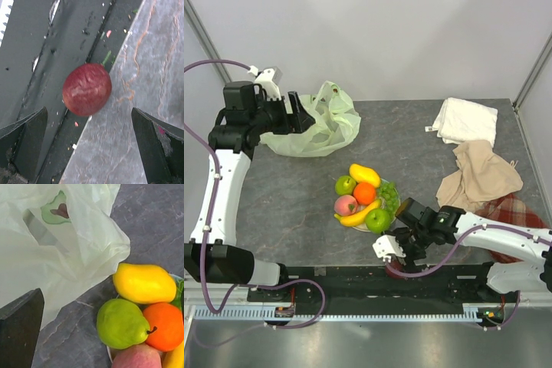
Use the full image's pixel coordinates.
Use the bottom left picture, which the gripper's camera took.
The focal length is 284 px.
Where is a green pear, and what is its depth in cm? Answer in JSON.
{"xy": [121, 322], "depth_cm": 40.6}
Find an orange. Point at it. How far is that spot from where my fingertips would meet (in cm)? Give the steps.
Where the fingertips would meet: at (111, 294), depth ≈ 14.9 cm
Orange: at (166, 325), depth ≈ 42.6 cm
Ahead = object depth - fingertip depth = 42.6 - 14.9 = 27.7 cm
Right of the fingertips ≈ 8.0 cm
Down from the fingertips ≈ 8.2 cm
Straight-line distance = √(ahead² + right² + down²) = √(27.7² + 8.0² + 8.2²) = 30.0 cm
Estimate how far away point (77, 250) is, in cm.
21.1
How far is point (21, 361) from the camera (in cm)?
11.4
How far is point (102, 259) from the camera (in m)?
0.209
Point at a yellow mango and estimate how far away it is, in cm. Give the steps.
Position in the image: (144, 283)
Edge pixels: (143, 304), (145, 264)
Span in pixels = √((145 - 143)² + (304 - 264)²) = 40 px
Real span ≈ 6.2 cm
Distance = focal length · real span / span in pixels = 284 · 6.2 / 40 = 44.0 cm
